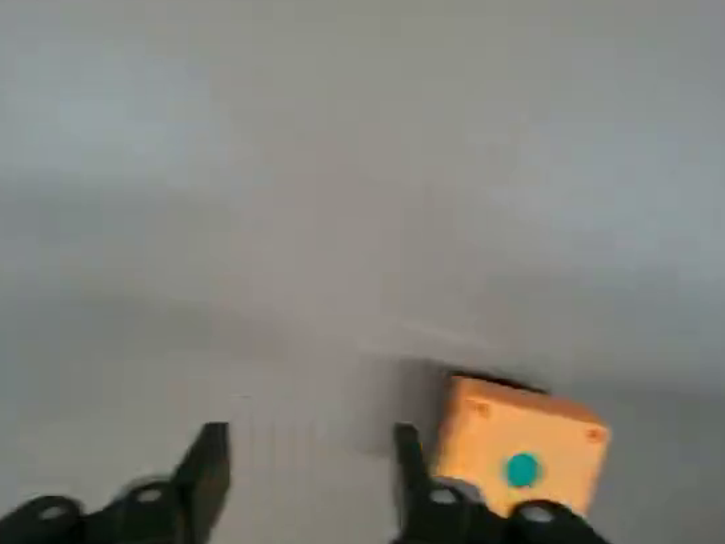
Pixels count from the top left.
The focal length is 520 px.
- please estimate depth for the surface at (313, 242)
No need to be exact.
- About 36 centimeters.
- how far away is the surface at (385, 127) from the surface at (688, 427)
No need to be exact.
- Straight line: 30 centimeters.
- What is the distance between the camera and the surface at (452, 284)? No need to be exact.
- About 36 centimeters from the camera.
